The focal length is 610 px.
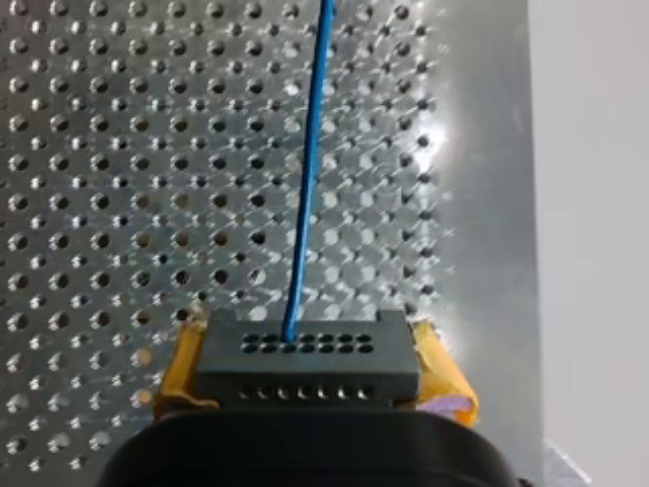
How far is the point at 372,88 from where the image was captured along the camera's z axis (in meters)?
0.335

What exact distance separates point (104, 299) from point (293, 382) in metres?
0.223

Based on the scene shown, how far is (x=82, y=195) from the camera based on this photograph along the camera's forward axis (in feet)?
1.010

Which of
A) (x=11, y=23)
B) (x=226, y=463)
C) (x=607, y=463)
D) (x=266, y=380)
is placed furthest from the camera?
(x=607, y=463)

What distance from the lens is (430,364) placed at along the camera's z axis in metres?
0.120

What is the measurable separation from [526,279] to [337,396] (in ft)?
0.823

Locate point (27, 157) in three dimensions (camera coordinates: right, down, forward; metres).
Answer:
(-0.151, -0.044, 0.306)

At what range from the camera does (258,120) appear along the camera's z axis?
325mm

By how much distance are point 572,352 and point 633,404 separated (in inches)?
1.92

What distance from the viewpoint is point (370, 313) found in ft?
1.060

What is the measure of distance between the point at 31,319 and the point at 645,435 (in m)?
0.348

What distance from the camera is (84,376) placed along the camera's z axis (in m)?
0.301

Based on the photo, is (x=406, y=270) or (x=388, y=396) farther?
(x=406, y=270)

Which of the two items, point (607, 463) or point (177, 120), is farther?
point (607, 463)

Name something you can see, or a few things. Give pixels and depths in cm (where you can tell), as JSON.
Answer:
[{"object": "blue cable", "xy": [305, 173]}, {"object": "black block connector", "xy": [309, 364], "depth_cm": 11.1}]

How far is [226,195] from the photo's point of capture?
1.043ft

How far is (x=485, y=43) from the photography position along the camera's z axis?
34.4 cm

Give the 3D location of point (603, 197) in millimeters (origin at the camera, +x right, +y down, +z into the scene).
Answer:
(160, -26, 362)
